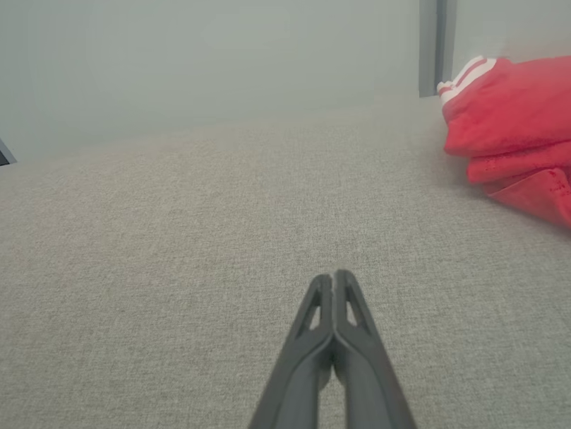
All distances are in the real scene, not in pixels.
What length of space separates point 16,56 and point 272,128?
62.3 centimetres

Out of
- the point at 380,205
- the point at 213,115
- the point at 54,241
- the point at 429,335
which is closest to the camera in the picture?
the point at 429,335

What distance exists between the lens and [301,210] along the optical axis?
254 mm

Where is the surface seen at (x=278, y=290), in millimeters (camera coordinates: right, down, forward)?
(-4, 44, 202)

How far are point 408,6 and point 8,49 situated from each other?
744mm

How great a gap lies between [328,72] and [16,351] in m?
0.628

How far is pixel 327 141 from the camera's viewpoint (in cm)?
33.3

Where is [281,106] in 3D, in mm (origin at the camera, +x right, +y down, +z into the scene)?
(-6, -221, 721)

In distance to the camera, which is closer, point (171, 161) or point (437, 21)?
point (171, 161)

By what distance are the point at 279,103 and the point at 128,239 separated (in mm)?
520

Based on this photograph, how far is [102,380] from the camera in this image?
188mm

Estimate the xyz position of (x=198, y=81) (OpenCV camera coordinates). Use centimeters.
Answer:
(-16.9, -26.3, 71.4)

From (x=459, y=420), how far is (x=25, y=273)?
30.4 centimetres

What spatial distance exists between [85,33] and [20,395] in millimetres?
682

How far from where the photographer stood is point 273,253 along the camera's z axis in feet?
0.738

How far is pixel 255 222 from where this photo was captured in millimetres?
254

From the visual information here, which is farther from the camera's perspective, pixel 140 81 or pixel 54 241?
pixel 140 81

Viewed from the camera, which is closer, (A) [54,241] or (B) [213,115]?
(A) [54,241]

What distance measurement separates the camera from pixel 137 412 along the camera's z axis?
0.170 m

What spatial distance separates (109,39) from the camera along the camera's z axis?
26.82 inches

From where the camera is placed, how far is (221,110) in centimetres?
74.5

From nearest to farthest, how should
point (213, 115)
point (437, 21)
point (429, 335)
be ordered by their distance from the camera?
point (429, 335)
point (437, 21)
point (213, 115)

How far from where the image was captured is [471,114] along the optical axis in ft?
0.756
